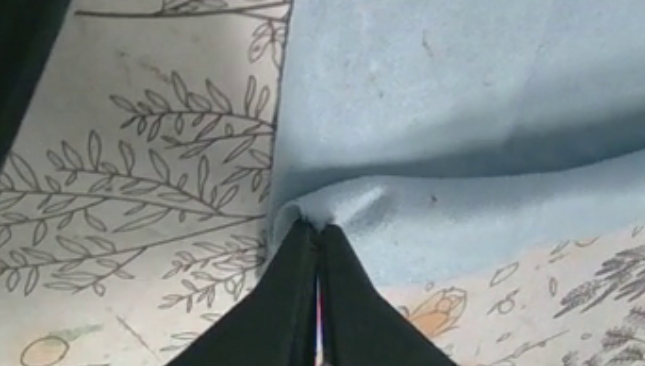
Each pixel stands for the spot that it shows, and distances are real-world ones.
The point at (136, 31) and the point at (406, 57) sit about 5 cm from each other.
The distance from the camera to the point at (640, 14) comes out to 16 cm.
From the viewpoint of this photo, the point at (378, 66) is 14 cm away.
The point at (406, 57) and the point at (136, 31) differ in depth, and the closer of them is the point at (136, 31).
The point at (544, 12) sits 15 cm from the camera.
